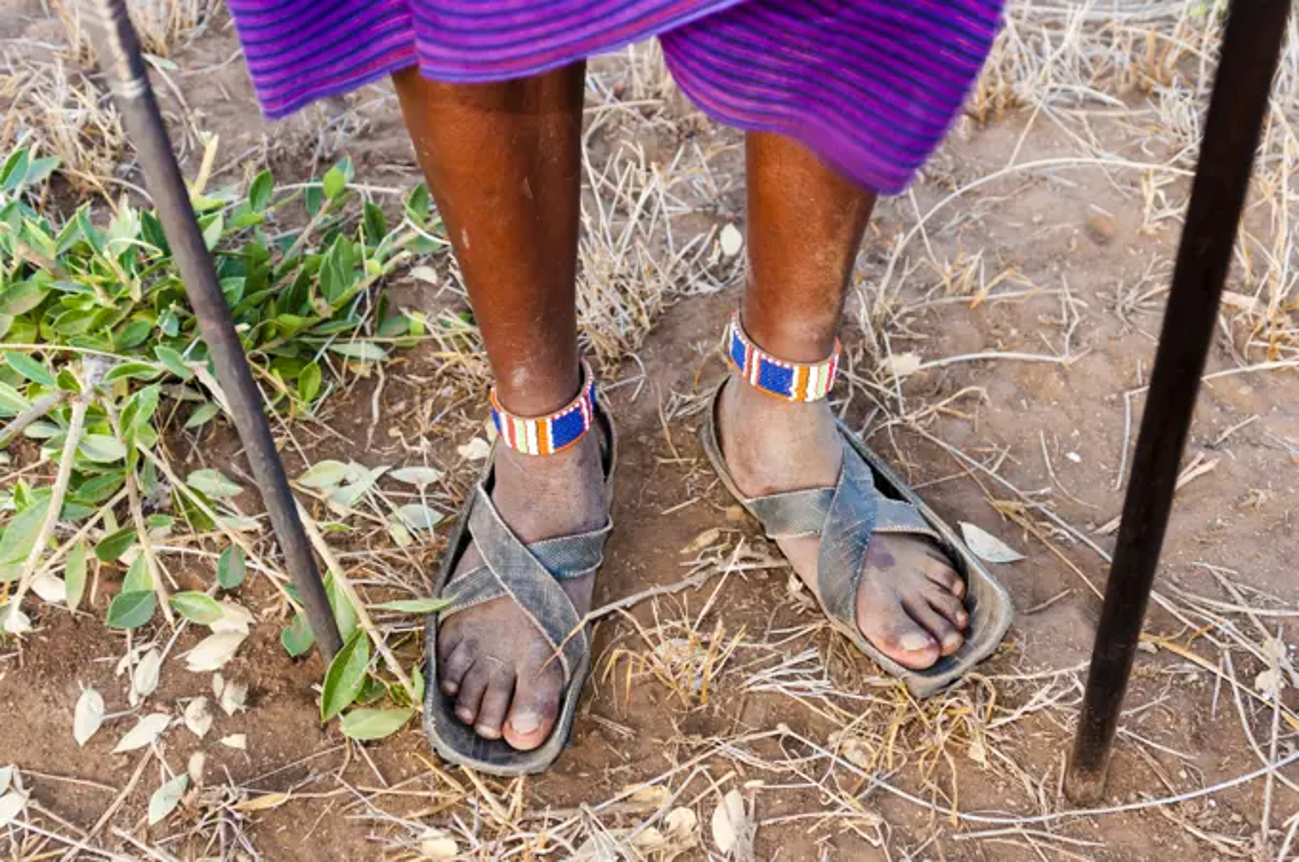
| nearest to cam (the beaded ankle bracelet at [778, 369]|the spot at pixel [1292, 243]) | The beaded ankle bracelet at [778, 369]. |
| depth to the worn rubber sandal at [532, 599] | 111.3 centimetres. |
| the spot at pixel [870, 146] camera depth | 93.9 centimetres. |
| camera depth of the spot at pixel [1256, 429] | 125.6 centimetres. |
